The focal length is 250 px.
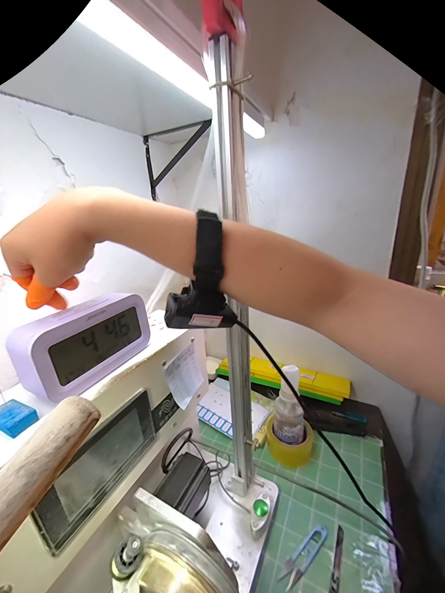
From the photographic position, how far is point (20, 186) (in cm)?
40.7

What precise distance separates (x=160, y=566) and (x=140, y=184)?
68.2 cm

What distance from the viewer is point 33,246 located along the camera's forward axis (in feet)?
0.671

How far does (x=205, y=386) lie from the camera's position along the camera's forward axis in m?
0.451

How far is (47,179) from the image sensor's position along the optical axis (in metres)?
0.439

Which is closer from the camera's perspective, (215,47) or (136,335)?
(215,47)

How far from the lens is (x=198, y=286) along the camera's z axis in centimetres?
22.9

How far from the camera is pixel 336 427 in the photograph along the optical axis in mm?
589

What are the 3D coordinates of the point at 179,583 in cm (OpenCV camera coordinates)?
(-3.9, 26.5, 22.7)

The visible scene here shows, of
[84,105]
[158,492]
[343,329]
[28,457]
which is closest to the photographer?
[28,457]

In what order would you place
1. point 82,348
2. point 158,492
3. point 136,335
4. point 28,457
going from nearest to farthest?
point 28,457, point 82,348, point 136,335, point 158,492

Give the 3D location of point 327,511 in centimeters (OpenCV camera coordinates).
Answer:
(18.8, 38.2, 43.8)

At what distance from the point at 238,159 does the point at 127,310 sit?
0.223 m

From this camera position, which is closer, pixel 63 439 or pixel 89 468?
pixel 63 439

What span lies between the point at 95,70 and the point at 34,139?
239 mm

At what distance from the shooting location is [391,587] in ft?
1.138

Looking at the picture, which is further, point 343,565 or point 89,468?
point 343,565

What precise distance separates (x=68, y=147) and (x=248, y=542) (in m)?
0.745

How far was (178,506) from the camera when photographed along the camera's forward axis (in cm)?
35.4

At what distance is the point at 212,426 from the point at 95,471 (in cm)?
33.1

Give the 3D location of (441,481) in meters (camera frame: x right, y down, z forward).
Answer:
(0.480, 0.407, 0.541)

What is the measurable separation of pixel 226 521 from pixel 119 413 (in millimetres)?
312

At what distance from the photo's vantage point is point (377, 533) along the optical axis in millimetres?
405
